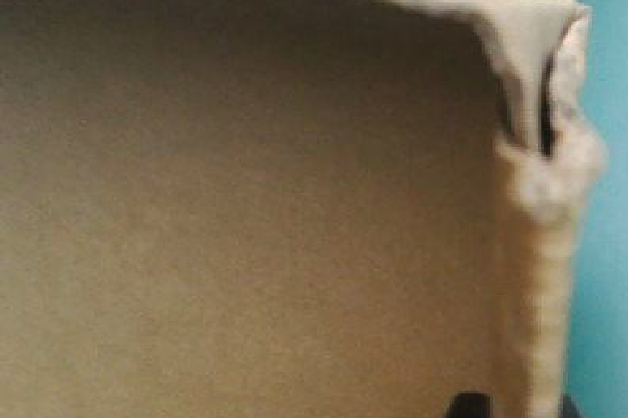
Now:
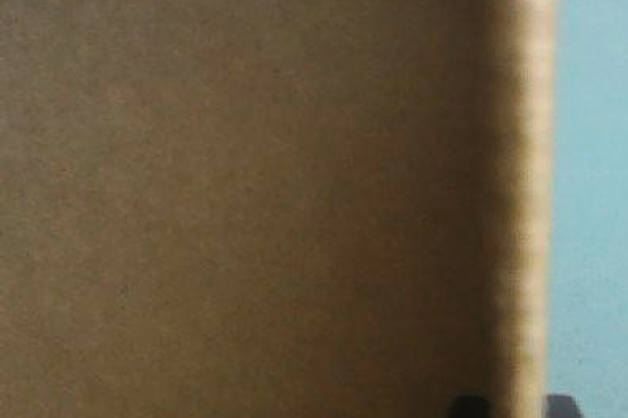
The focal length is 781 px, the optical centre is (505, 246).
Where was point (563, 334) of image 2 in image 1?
out of view
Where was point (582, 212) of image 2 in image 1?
out of view
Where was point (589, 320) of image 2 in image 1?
out of view
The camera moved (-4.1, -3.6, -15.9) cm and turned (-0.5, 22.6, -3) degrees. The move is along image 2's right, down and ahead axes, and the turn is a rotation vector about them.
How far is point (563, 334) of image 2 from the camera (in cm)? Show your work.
Match in image 1: out of view, so can't triangulate
Depth by eye: about 40.7 cm
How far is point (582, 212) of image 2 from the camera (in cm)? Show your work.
Match in image 1: out of view, so can't triangulate
Depth by eye: about 43.2 cm
